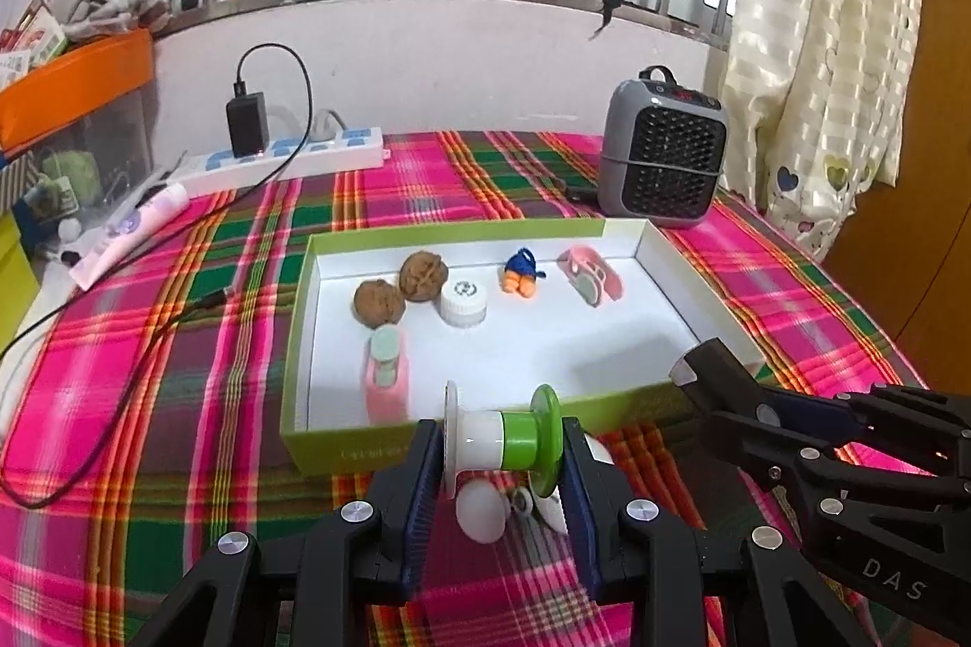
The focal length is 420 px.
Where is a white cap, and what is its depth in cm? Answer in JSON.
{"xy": [461, 295], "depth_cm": 23.5}
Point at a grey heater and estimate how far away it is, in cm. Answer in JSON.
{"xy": [665, 135], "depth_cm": 30.1}
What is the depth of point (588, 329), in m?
0.25
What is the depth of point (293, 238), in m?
0.30
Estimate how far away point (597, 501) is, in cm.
8.1
